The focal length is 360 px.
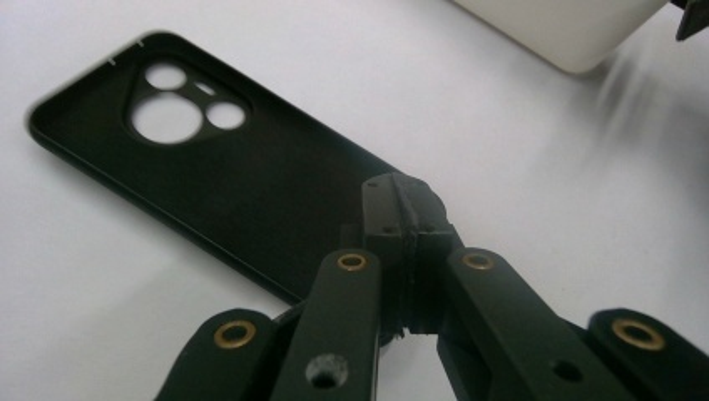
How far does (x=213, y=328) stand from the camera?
2.23 inches

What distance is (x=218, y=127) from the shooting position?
168 millimetres

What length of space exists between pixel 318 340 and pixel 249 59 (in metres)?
0.18

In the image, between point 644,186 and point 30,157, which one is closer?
point 30,157

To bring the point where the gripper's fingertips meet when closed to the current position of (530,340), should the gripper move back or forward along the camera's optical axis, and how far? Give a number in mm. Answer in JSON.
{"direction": "back", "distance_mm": 62}

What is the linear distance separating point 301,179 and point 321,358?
4.78 inches

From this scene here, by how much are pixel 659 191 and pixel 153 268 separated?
284 mm

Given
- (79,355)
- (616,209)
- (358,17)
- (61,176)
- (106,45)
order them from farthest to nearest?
(358,17)
(616,209)
(106,45)
(61,176)
(79,355)

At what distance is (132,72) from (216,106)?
0.134 ft

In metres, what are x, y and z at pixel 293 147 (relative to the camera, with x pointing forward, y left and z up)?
(0.171, 0.029, 0.025)

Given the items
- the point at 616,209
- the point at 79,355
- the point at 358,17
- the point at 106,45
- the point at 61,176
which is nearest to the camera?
the point at 79,355

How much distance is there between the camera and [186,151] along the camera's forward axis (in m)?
0.16

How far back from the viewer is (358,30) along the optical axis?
23.0 centimetres

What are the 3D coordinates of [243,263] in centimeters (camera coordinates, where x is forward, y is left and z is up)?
(14.0, 4.3, -2.4)

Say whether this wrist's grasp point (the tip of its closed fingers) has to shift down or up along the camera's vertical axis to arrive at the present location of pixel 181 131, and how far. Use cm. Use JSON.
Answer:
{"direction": "up", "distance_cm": 3.9}

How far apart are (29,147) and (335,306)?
158 millimetres

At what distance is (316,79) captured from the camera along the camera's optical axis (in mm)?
201

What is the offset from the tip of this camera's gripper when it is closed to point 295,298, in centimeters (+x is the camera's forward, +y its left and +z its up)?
(2.5, 3.2, -3.0)

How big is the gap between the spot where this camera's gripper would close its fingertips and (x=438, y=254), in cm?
3.8

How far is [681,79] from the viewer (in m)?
0.30

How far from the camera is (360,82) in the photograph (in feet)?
0.68

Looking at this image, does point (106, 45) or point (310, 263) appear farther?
point (106, 45)

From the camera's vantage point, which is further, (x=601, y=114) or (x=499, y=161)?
(x=601, y=114)

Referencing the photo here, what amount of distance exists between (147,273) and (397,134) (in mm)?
133

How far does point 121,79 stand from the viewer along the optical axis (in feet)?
0.55

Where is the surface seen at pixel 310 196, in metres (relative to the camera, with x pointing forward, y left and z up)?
(0.161, 0.020, 0.002)

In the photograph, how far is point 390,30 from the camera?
23.8 cm
